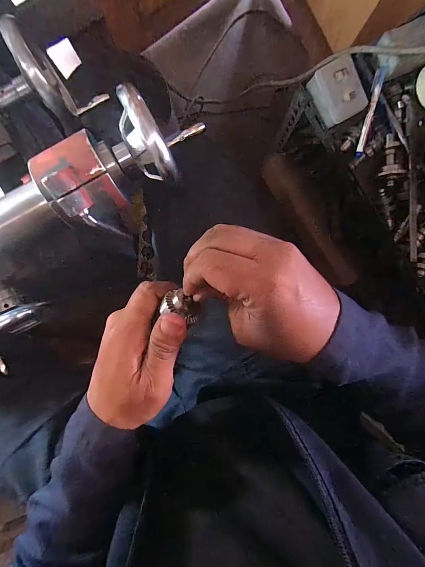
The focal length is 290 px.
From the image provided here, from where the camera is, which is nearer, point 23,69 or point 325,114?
point 23,69

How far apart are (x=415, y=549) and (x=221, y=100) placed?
48.00 inches

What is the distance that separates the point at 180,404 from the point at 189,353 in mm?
72

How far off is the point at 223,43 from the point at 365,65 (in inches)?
28.34

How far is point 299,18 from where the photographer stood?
95.1 centimetres

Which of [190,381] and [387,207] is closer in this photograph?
[190,381]

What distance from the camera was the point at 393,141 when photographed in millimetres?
514

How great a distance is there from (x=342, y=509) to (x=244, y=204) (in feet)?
3.566

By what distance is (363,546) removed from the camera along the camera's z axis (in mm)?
157

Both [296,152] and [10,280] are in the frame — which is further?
[296,152]

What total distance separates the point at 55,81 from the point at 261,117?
73.9cm

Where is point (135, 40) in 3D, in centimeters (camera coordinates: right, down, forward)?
(-23.9, -75.5, 90.6)

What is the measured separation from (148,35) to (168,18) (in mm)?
92

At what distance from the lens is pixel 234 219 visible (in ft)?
3.896

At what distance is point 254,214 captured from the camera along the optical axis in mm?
1160

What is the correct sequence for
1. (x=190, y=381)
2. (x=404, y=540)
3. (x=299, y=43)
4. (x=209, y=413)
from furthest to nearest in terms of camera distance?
1. (x=299, y=43)
2. (x=190, y=381)
3. (x=209, y=413)
4. (x=404, y=540)

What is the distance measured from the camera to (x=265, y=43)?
0.951 meters

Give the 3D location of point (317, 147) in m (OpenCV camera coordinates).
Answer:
(0.251, -0.326, 0.698)

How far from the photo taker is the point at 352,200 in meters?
0.701

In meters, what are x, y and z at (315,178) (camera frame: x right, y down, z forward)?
(0.254, -0.260, 0.720)

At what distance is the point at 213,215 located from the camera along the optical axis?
3.937 ft

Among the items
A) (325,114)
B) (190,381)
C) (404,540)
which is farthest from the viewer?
(325,114)

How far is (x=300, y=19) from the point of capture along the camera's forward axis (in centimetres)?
94.7
